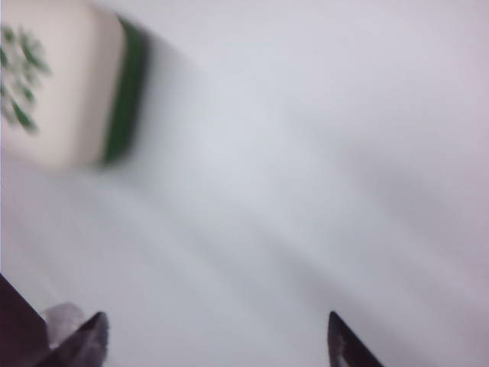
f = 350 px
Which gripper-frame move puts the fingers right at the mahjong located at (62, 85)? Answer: left by 3.7 in, up by 1.1 in and forward by 4.9 in
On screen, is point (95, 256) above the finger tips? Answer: yes
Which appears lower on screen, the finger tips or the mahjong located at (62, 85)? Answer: the finger tips
